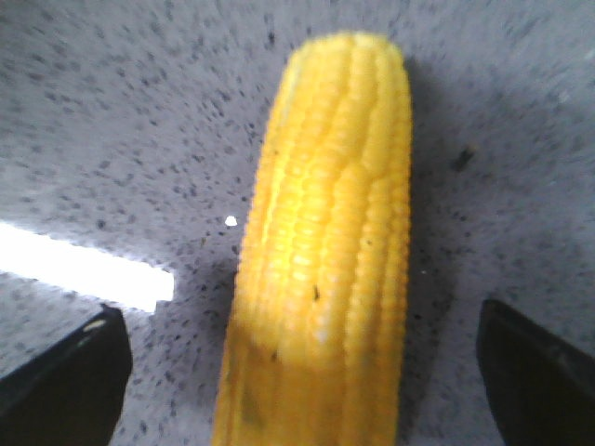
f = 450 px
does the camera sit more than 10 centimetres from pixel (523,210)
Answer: Yes.
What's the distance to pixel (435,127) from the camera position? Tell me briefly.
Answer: Roughly 16.5 centimetres.
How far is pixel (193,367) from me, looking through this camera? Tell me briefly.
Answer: 15.8 centimetres from the camera.
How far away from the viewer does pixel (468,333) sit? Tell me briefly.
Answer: Around 16.2 centimetres.
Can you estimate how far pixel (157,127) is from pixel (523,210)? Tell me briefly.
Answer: Roughly 13.4 centimetres in a straight line.
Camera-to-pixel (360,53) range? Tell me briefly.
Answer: Roughly 12.5 centimetres.
